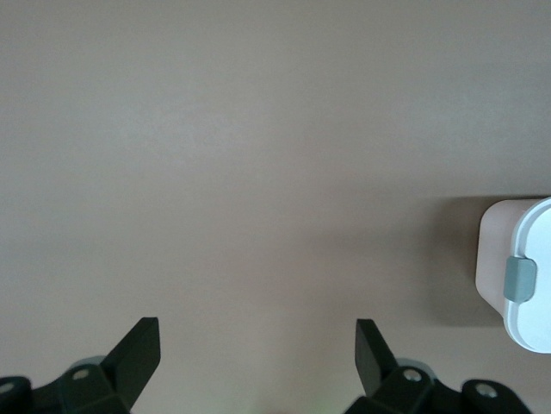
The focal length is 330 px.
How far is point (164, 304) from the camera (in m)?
0.667
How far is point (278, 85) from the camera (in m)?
0.590
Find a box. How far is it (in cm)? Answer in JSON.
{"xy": [521, 276], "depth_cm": 46.8}
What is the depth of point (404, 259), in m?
0.636
